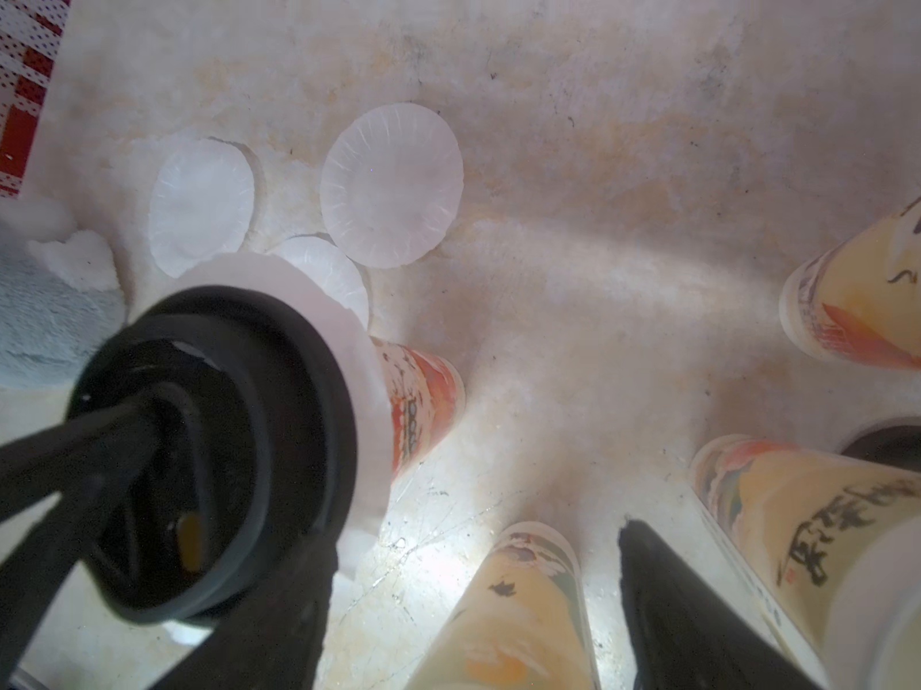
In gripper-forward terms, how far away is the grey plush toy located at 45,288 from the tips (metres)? 0.214 m
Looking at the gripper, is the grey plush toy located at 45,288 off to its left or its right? left
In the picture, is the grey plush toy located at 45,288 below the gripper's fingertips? no
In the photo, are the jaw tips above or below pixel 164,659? above
